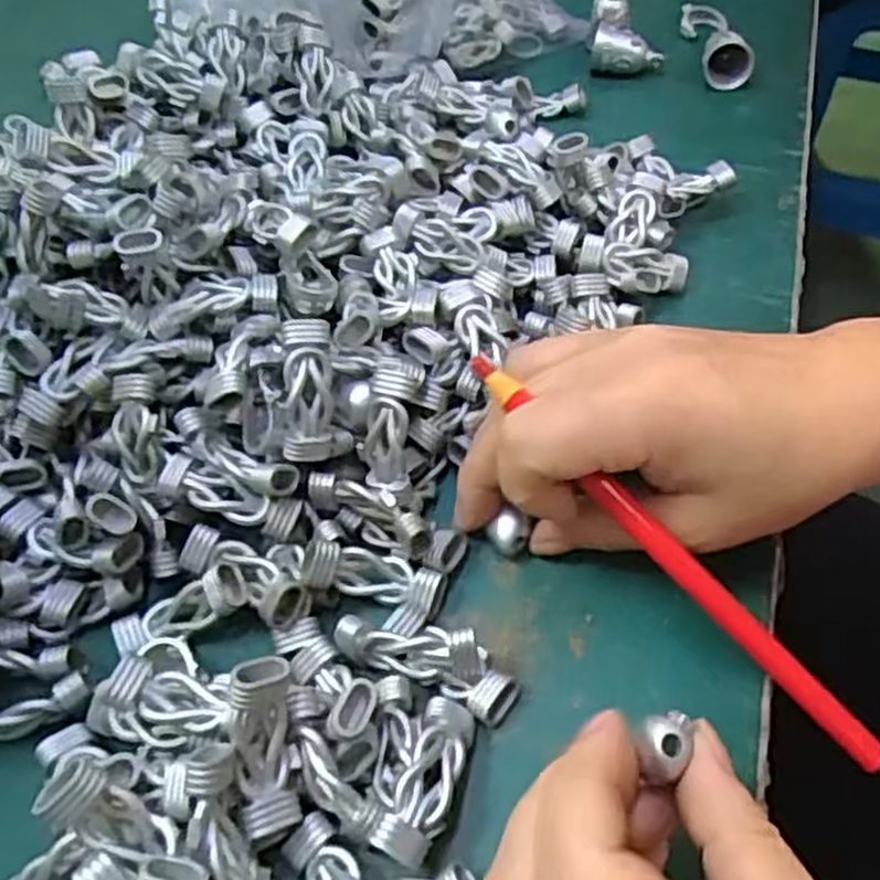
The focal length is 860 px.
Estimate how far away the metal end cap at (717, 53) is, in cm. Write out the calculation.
Endpoints: (691, 3), (737, 90)
Actual size ≈ 5.2 cm
Size in pixels = √((737 - 691)² + (90 - 3)²) = 98 px
Depth = focal length · actual size / size in pixels = 860 · 5.2 / 98 = 45.6 cm
